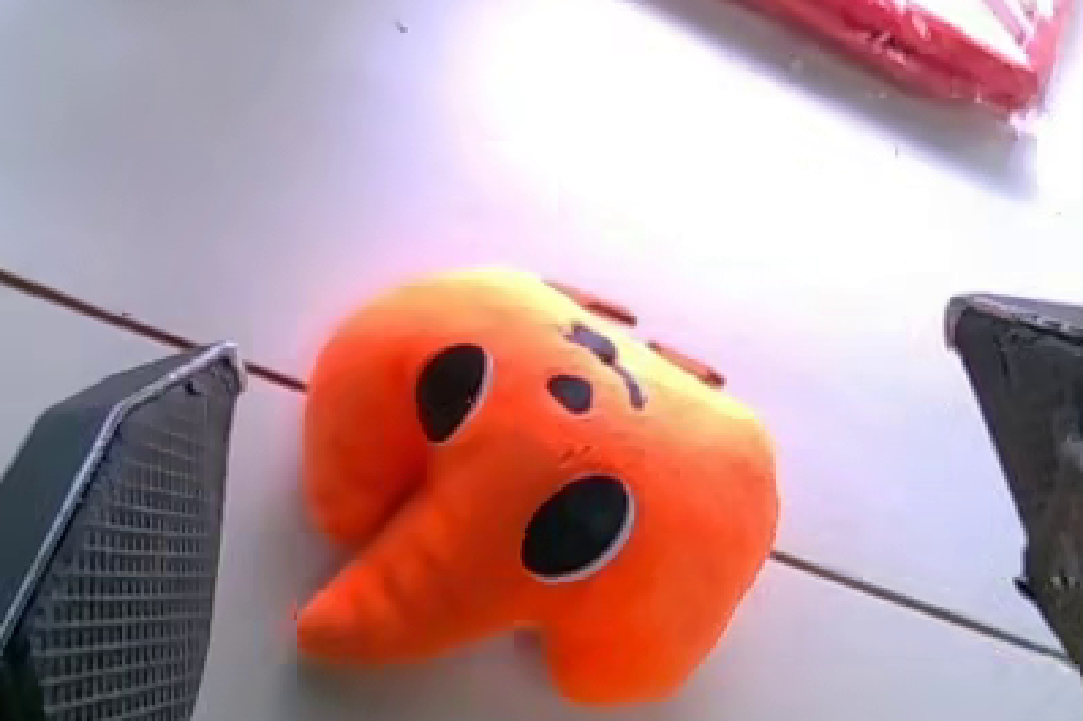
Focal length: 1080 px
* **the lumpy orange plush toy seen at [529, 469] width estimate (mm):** 60
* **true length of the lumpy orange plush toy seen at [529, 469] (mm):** 85
